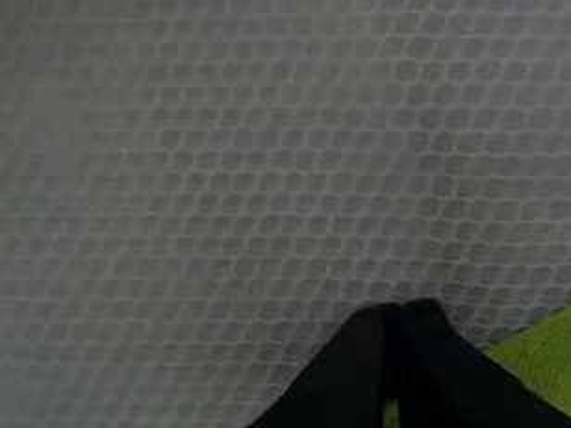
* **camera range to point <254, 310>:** 10.1 cm.
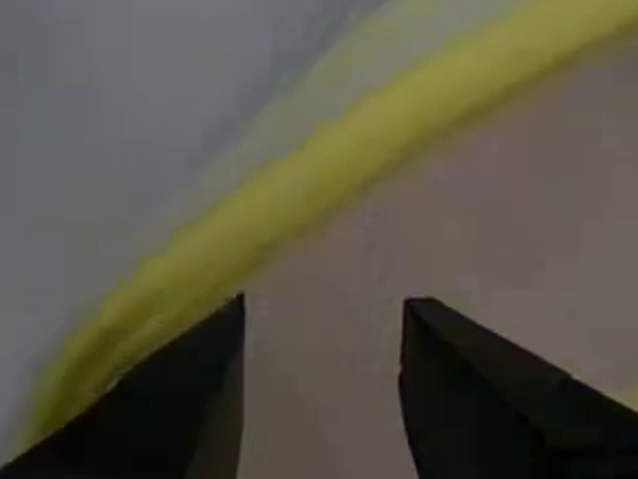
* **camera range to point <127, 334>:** 16.9 cm.
